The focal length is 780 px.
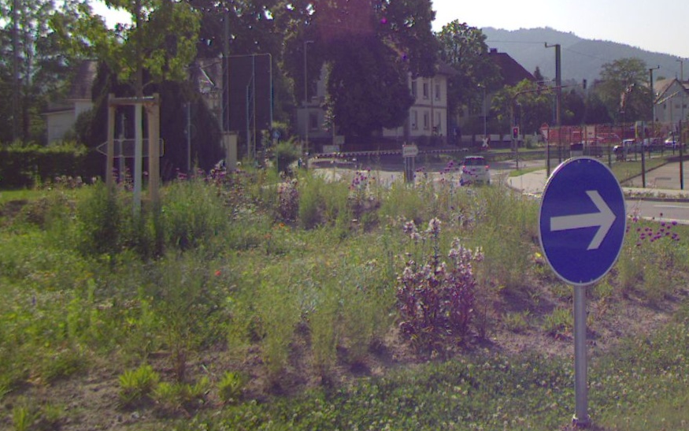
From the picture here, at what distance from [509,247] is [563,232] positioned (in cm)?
350

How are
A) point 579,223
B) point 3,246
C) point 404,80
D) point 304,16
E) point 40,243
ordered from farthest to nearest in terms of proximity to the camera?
point 404,80, point 304,16, point 40,243, point 3,246, point 579,223

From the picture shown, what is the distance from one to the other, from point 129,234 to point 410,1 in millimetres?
62950

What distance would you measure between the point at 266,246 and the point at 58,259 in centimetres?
243

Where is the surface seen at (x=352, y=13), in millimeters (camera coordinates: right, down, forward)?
(730, -17496, 69157)

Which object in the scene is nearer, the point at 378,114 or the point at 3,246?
the point at 3,246

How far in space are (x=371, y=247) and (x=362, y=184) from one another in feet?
17.1

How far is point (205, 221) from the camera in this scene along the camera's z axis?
1121cm

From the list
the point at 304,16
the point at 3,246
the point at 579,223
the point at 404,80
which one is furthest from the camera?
the point at 404,80

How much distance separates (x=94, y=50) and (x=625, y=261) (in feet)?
26.9

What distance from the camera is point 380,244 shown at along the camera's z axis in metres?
8.86

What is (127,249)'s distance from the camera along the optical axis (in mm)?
10345

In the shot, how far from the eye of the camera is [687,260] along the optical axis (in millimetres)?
9055

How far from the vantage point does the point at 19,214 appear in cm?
1447

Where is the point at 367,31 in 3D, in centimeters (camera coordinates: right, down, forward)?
(221, -1678, 7290)

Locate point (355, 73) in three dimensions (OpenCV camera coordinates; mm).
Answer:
(1113, -12823, 72612)

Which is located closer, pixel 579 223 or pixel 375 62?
pixel 579 223

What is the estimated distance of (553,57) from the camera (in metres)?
71.1

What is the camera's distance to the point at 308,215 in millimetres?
13429

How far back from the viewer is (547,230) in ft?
11.9

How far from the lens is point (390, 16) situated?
73.3m

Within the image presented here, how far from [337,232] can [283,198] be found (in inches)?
105

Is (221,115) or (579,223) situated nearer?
(579,223)
